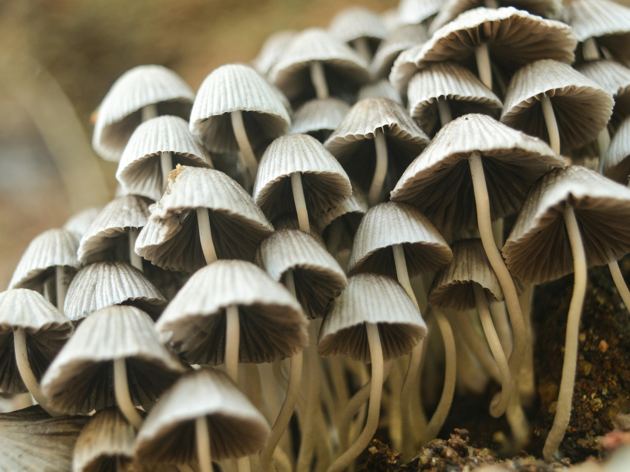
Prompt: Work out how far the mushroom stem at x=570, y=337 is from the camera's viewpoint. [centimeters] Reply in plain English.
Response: The mushroom stem at x=570, y=337 appears at a camera distance of 6.6 cm.

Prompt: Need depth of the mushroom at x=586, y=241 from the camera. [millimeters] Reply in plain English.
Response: From the lens, the mushroom at x=586, y=241 is about 69 mm away.

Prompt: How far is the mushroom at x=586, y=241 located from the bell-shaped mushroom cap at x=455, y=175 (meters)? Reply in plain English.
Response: The bell-shaped mushroom cap at x=455, y=175 lies at a distance from the mushroom at x=586, y=241 of about 0.014 m.

